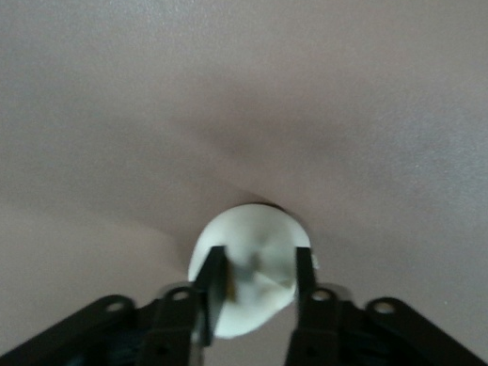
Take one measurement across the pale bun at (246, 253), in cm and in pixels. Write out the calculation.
Physical size ~ 5.1 cm
Endpoints: (226, 211), (275, 315)
Apparent size = sqrt((275 - 226)**2 + (315 - 211)**2) = 115 px
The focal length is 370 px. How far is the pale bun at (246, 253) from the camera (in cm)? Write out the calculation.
Distance from the camera = focal length * physical size / apparent size = 370 * 5.1 / 115 = 16.4 cm
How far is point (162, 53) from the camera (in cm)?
16.5
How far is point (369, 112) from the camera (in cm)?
17.7
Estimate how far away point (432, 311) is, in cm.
20.6
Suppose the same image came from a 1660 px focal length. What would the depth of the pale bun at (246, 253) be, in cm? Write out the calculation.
Distance from the camera = focal length * physical size / apparent size = 1660 * 5.1 / 115 = 73.6 cm
